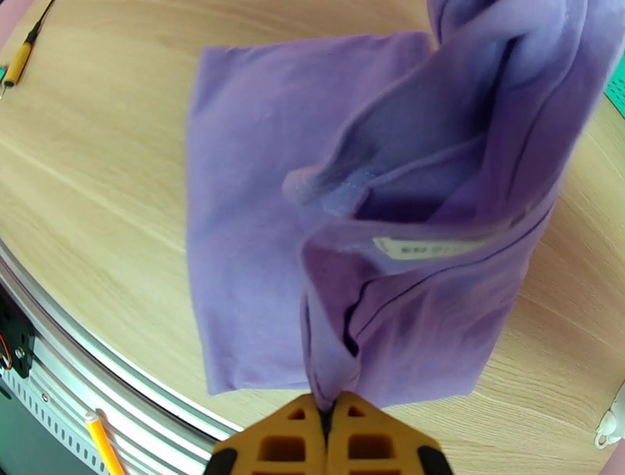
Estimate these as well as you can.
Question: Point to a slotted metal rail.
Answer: (94, 352)

